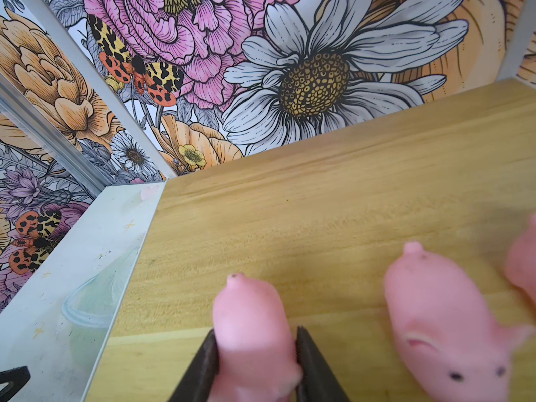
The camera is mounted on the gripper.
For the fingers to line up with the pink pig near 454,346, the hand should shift 59 mm right.
